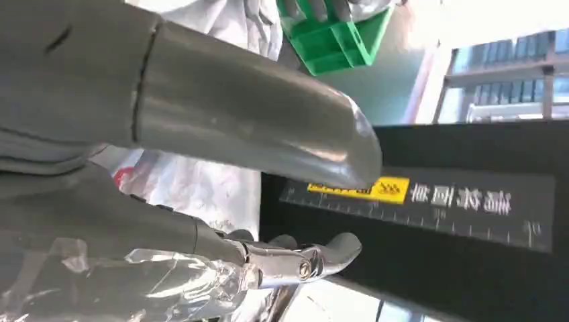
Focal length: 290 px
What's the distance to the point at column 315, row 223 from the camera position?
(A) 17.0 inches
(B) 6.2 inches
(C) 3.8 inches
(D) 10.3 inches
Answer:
D
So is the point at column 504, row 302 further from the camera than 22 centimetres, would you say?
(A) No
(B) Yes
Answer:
A
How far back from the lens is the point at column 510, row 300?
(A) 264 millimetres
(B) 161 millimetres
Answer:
B
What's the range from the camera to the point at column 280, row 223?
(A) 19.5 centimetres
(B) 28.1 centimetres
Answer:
B
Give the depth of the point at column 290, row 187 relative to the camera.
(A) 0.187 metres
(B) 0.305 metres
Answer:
B
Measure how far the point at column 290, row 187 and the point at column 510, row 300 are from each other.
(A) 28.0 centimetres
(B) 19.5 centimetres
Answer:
B
